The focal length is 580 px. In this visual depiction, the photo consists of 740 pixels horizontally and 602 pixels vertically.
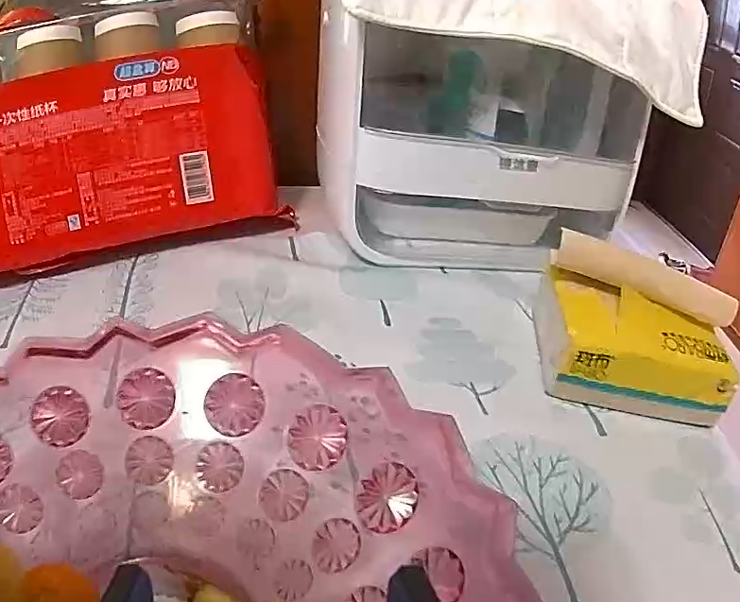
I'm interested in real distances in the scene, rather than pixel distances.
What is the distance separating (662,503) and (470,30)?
0.988 feet

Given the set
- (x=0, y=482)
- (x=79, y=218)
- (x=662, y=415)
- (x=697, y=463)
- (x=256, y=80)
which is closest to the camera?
(x=0, y=482)

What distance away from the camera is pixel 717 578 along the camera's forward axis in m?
0.252

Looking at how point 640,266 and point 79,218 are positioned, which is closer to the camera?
point 640,266

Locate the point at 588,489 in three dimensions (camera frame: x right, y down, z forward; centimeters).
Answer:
(12.6, 9.8, 29.7)

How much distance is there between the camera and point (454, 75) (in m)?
0.386

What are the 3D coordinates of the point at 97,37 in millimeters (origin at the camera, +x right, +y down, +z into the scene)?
(-202, -224, 395)

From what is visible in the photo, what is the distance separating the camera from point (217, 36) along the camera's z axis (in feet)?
1.415

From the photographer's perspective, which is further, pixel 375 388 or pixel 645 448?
pixel 645 448

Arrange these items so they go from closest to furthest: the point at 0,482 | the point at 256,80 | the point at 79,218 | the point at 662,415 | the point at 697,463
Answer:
the point at 0,482 < the point at 697,463 < the point at 662,415 < the point at 79,218 < the point at 256,80

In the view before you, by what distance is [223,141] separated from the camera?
442 mm

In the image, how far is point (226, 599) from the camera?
20.3 cm

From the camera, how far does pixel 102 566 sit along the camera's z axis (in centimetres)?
21.6

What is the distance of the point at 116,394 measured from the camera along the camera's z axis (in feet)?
0.824

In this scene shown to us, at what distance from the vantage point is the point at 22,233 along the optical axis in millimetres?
381

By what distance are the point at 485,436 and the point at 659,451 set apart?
12.1cm

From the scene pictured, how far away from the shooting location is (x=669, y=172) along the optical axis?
109.86 inches

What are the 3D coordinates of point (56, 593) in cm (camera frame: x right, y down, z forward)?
(-11.5, 10.5, 17.0)

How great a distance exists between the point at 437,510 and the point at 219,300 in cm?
24.8

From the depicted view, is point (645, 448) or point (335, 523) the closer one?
point (335, 523)

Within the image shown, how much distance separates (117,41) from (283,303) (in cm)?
25.4

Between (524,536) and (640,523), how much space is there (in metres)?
0.075

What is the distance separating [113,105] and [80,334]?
180mm
